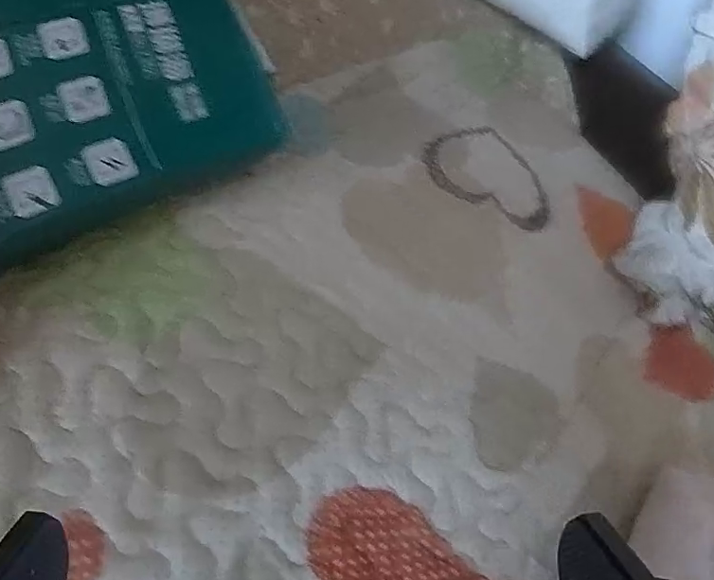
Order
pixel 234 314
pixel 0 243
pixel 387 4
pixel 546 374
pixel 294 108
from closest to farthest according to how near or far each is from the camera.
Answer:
pixel 0 243
pixel 234 314
pixel 546 374
pixel 294 108
pixel 387 4

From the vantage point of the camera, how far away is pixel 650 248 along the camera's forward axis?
43.3 centimetres

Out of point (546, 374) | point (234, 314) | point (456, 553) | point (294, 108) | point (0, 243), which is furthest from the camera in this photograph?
point (294, 108)

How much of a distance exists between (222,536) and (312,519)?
3.9 centimetres

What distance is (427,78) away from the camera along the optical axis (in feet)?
1.570

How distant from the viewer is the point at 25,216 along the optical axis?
8.61 inches

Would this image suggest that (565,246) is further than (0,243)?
Yes

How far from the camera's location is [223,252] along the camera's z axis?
27.9 cm

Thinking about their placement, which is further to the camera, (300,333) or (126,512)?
(300,333)

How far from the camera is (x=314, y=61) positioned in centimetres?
39.3

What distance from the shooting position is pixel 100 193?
24.2cm

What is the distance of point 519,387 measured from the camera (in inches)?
12.27

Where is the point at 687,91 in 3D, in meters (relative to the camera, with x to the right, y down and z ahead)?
(0.322, -0.199, 0.478)

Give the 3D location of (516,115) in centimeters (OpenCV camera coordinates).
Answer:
(15.2, -16.7, 52.3)

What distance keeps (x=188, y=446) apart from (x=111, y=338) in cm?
5.7

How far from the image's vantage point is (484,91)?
0.529 m

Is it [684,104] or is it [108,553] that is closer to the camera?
[108,553]

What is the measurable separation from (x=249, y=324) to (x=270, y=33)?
0.217 metres

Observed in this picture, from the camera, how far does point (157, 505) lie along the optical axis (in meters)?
0.194

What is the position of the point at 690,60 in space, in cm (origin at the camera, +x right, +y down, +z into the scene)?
(32.6, -23.0, 47.0)

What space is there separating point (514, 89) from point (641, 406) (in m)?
0.357

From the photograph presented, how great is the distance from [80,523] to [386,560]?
12.3 cm

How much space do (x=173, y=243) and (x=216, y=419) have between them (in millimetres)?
93
